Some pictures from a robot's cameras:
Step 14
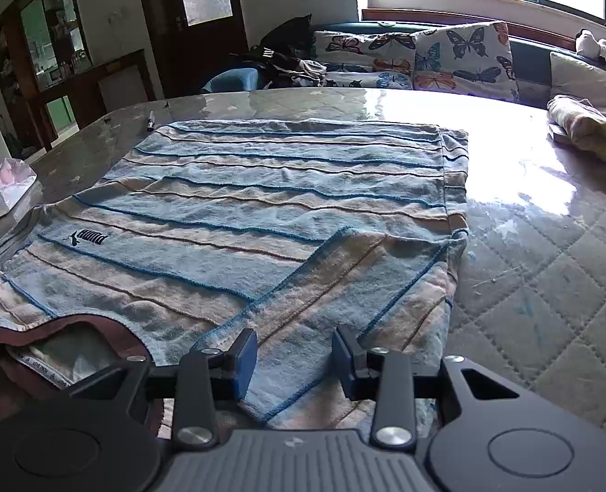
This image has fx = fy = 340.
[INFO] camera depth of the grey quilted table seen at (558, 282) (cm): 19.8
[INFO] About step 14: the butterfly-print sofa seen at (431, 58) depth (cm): 163.0
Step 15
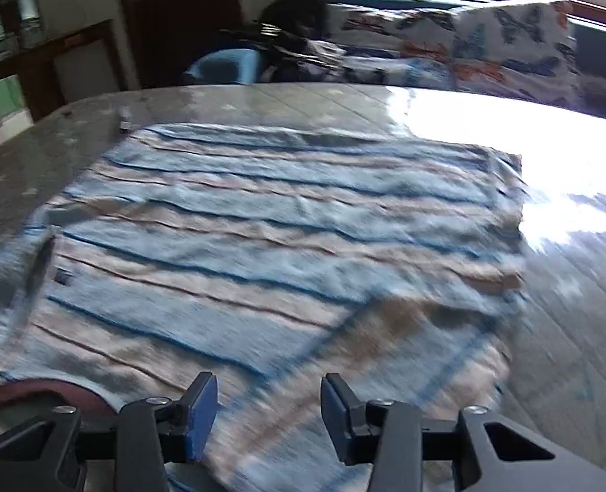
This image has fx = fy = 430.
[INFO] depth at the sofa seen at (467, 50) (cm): 170.7
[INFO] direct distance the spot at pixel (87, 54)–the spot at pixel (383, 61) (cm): 231.8
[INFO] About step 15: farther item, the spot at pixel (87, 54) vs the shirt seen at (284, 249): spot at pixel (87, 54)
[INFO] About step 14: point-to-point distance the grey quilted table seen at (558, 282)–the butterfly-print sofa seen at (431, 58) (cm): 188.7
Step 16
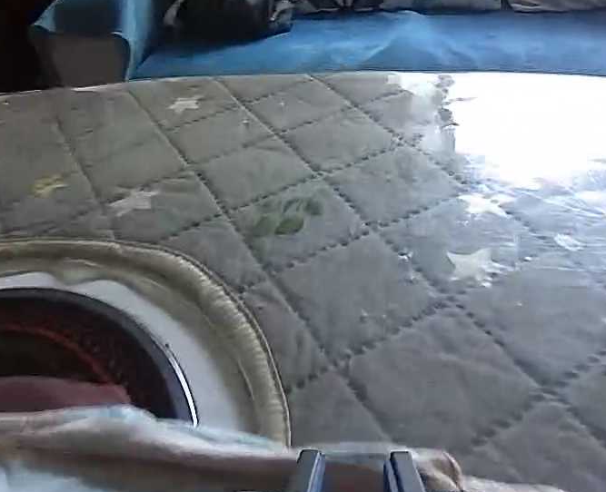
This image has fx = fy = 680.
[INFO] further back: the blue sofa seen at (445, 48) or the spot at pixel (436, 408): blue sofa seen at (445, 48)
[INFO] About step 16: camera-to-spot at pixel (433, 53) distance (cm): 133.7
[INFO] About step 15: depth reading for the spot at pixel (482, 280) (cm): 26.1
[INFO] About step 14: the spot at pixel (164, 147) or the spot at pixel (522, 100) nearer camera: spot at pixel (164, 147)
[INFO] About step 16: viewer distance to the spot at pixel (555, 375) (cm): 22.8
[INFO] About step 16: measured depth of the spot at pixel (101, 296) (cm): 31.1
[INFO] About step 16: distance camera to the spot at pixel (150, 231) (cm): 34.5
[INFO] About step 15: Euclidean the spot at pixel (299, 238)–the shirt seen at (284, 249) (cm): 1.8
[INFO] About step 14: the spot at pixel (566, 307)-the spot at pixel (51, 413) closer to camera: spot at pixel (51, 413)
